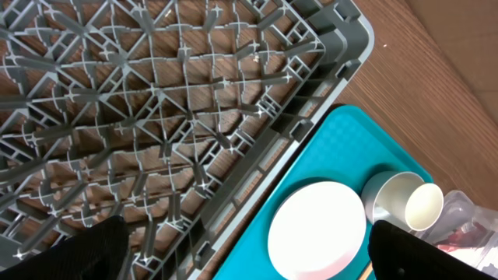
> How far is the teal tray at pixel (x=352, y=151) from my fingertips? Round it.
Approximately 39cm.
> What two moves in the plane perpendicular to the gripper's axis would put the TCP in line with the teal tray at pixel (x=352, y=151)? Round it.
Right: 18cm, then down: 14cm.
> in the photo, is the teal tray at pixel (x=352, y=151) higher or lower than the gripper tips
Higher.
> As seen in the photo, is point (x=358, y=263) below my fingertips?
Yes.
